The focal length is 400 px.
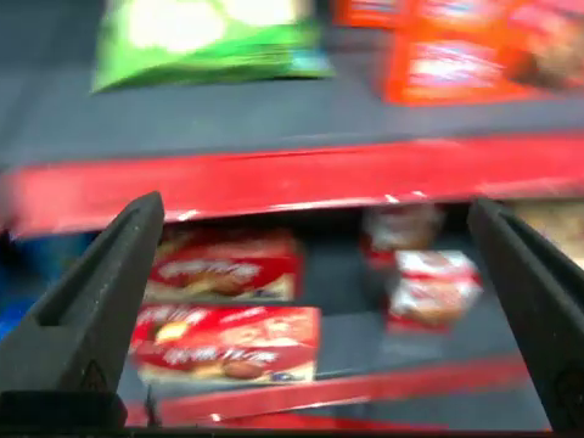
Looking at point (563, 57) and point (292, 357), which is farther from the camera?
point (292, 357)

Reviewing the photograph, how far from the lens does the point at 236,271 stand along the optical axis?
0.631 meters

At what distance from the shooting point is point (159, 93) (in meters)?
0.298

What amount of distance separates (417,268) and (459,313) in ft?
0.418

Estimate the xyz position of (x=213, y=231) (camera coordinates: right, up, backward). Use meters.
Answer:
(-0.125, -0.021, -0.635)

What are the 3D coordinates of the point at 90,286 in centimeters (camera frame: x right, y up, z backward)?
(-4.3, -1.4, -8.4)

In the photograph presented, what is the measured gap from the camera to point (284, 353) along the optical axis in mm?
527

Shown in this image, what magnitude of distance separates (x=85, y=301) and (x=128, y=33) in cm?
25.7

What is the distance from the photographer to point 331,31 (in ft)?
1.272

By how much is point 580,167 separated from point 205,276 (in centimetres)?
51.0

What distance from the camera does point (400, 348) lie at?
2.090 feet

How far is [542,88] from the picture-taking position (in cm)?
30.1

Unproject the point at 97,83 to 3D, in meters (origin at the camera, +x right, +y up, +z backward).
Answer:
(-0.149, 0.104, -0.303)

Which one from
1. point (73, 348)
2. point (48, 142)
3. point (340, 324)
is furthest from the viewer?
point (340, 324)

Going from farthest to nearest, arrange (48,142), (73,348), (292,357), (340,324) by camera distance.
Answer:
(340,324)
(292,357)
(48,142)
(73,348)

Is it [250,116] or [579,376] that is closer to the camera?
[579,376]

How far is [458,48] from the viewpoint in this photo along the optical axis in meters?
0.265

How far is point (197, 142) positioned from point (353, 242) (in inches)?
21.25

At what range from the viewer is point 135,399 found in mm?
562

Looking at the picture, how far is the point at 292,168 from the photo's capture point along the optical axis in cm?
26.3

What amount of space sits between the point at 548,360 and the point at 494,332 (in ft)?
2.135

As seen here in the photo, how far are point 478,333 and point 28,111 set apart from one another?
0.672 metres

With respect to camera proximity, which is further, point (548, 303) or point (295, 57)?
point (295, 57)
